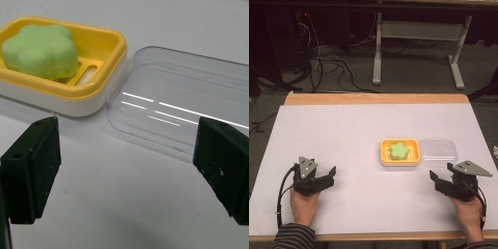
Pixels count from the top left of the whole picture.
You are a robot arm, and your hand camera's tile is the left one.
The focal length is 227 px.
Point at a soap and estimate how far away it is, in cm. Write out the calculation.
Pixel: (42, 50)
Opposite edges: (1, 53), (77, 53)
Size in the image = 77 - 1 = 76 px
Actual size ≈ 6.4 cm
Distance from the camera = focal length * actual size / size in the image = 227 * 6.4 / 76 = 19.1 cm
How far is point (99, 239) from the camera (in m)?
0.133
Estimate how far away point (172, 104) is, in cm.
19.8
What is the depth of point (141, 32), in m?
0.280
